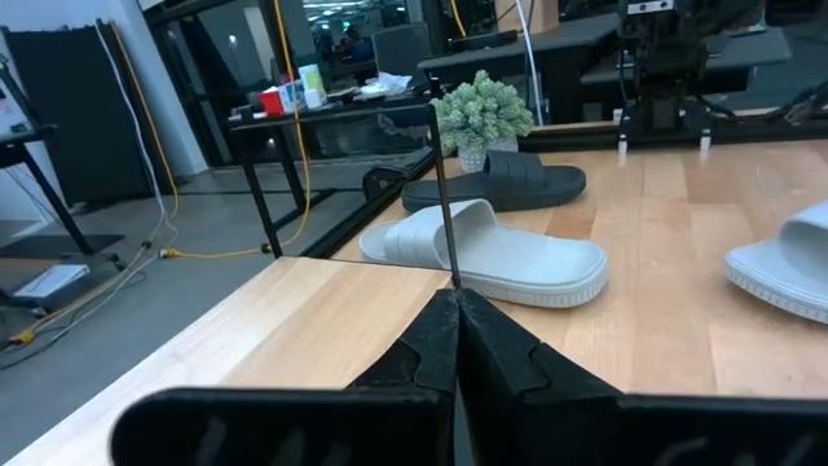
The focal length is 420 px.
**Question:** Please estimate how far the strap at pixel [512, 168] lies ahead of the gripper tips along its pointing axis.
[1] 25 cm [2] 43 cm
**Answer:** [2]

**Question:** How far is it, along the gripper's heading, from the fingertips to the pale grey slide at pixel [778, 267]?
[1] 53 cm [2] 88 cm [3] 32 cm [4] 19 cm
**Answer:** [4]

**Question:** right shift needed to reach the pale grey slide at pixel [778, 267]?
[1] No [2] Yes
**Answer:** [2]

**Question:** Is the strap at pixel [512, 168] to the gripper's left or to its right?
[1] right [2] left
**Answer:** [1]

